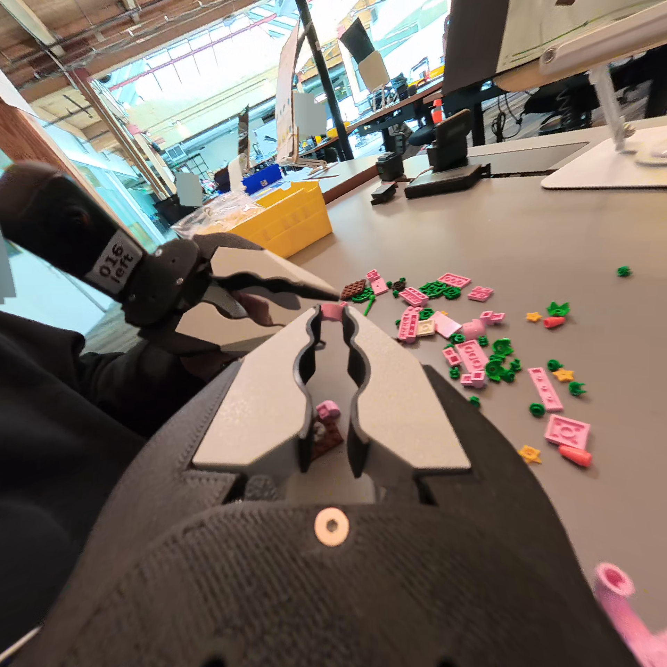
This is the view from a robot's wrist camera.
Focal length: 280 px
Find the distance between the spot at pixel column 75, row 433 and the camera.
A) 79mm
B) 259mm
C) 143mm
B
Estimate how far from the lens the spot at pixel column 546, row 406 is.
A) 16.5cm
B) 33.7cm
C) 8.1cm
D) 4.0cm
A
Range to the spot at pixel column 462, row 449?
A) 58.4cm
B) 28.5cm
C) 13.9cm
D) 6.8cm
D
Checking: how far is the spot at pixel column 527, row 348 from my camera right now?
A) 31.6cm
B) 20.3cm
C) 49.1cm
B
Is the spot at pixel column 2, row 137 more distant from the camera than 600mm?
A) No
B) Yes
B
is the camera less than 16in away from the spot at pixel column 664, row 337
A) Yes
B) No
A
